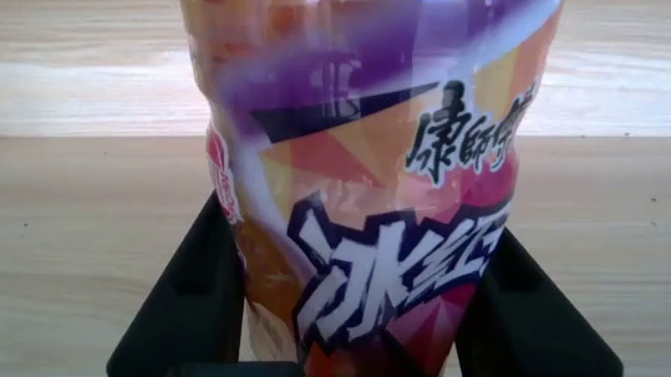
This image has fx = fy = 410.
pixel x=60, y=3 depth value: 350 mm
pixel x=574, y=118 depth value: 428 mm
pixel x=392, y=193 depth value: 67 mm
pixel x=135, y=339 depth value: 69 mm
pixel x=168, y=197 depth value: 287 mm
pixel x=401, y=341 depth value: 83 mm
